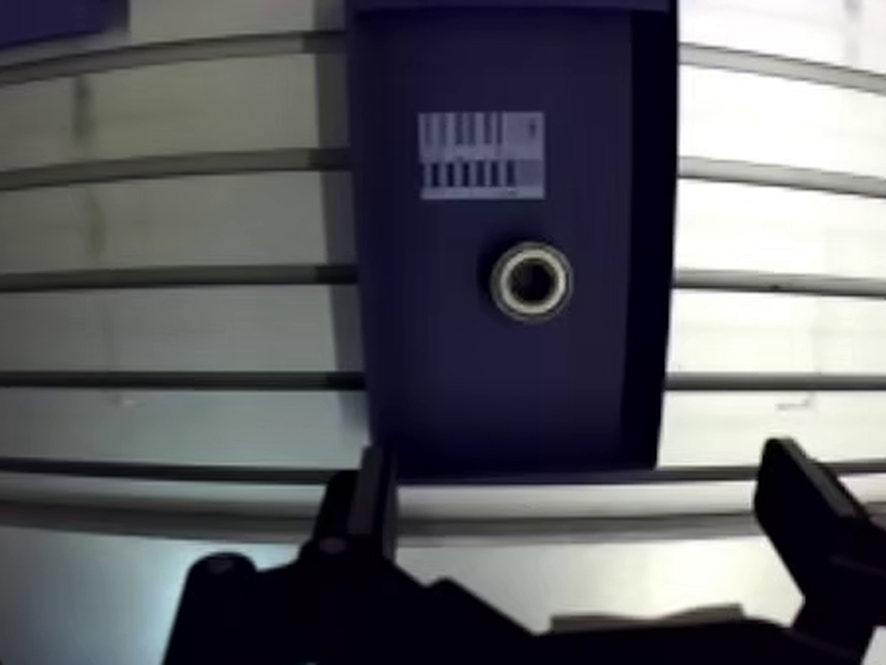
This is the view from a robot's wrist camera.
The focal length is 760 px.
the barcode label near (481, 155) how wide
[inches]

1.4

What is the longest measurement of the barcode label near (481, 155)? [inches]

2.0

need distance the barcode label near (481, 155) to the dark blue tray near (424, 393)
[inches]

4.2

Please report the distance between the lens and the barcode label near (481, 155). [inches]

11.7

